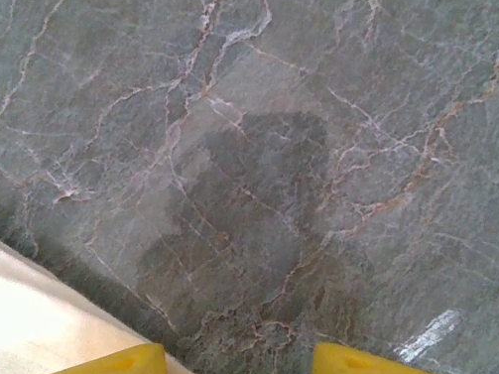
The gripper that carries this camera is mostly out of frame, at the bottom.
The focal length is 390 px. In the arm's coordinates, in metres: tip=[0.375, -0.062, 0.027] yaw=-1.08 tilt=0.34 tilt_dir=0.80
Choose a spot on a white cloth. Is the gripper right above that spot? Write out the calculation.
White cloth: at (1, 324)
Spot straight below the gripper: (243, 340)
Gap right in the picture ≈ -0.061 m
Gap up in the picture ≈ 0.007 m
Picture right, in the arm's axes = (cos(yaw), sin(yaw)) = (cos(-1.08), sin(-1.08)) = (0.471, -0.882)
Picture up, in the arm's axes = (-sin(yaw), cos(yaw)) = (0.882, 0.471)
Move = gap right × picture right + gap up × picture up = -0.061 × (0.471, -0.882) + 0.007 × (0.882, 0.471) = (-0.023, 0.057) m
New position = tip + move = (0.375, -0.062) + (-0.023, 0.057) = (0.352, -0.005) m
Distance to move = √((-0.023)² + 0.057²) = 0.061 m
Lined up (within 0.02 m)? 0.061 ≥ 0.02, so no
